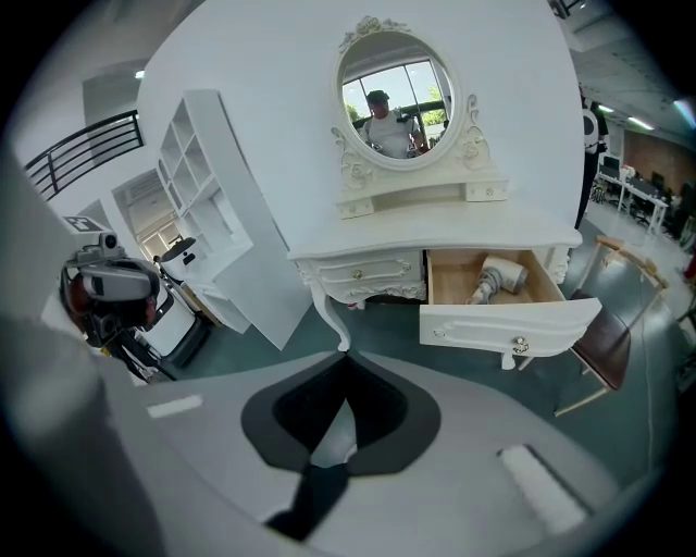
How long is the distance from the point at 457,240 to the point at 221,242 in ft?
6.229

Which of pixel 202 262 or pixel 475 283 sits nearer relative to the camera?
pixel 475 283

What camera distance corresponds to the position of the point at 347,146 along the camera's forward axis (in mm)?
656

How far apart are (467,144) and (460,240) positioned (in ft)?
1.624

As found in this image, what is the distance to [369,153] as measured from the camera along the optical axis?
65.1cm

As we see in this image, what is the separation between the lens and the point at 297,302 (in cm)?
141.2

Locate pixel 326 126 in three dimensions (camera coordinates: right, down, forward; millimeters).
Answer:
(-108, -751, 649)

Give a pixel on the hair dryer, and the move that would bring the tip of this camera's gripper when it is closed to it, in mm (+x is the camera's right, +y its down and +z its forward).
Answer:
(495,281), offset (375, -44, 227)

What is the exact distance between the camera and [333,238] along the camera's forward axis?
0.632 meters

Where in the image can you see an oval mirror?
[393,97]

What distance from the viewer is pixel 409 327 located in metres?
1.092

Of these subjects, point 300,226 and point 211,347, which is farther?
point 211,347

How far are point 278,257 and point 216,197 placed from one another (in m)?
0.944

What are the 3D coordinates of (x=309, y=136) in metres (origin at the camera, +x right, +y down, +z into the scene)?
(-0.208, -0.752, 0.709)

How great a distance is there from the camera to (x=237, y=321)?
1469 millimetres

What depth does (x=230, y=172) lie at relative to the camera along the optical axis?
33.37 inches

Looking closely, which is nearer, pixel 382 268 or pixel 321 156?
pixel 382 268

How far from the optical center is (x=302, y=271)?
27.29 inches

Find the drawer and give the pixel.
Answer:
(506,322)

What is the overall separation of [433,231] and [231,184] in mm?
1208
